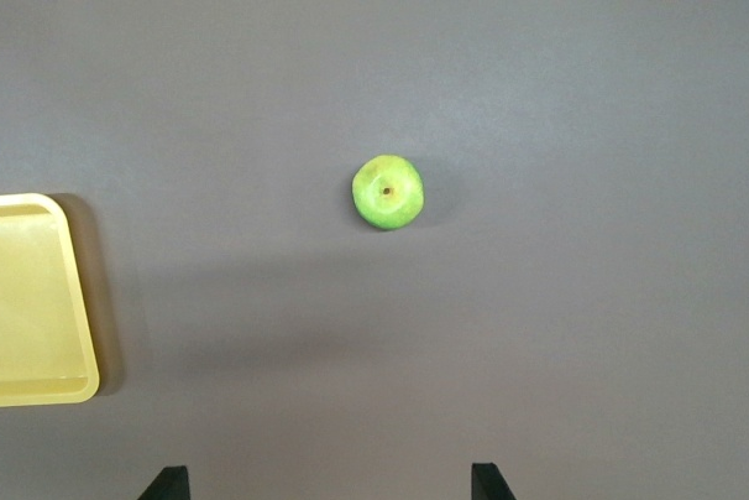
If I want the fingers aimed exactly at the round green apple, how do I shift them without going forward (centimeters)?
right: 4.1, up: 13.8
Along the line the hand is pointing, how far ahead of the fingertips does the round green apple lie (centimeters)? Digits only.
34.9
